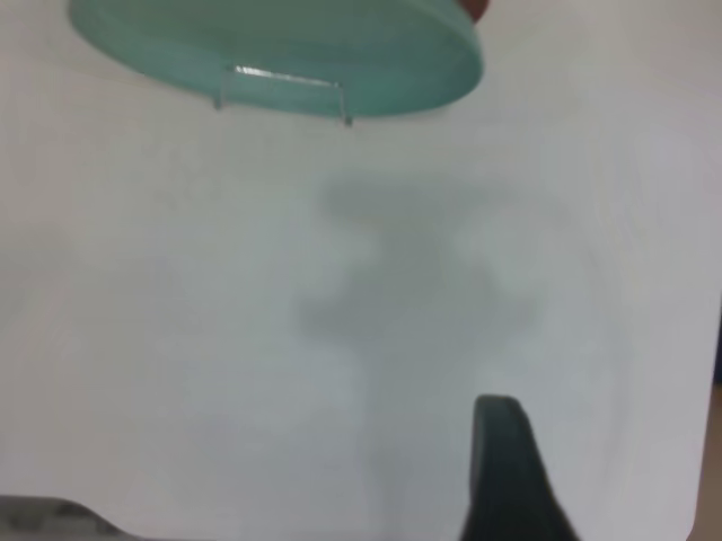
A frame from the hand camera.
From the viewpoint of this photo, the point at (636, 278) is 49.1cm away.
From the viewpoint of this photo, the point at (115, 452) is 46.2cm away.
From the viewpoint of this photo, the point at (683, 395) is 49.9cm away.
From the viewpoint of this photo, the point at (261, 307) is 46.6cm away.
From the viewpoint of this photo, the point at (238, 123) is 45.6cm away.
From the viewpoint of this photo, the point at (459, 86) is 40.5cm away.
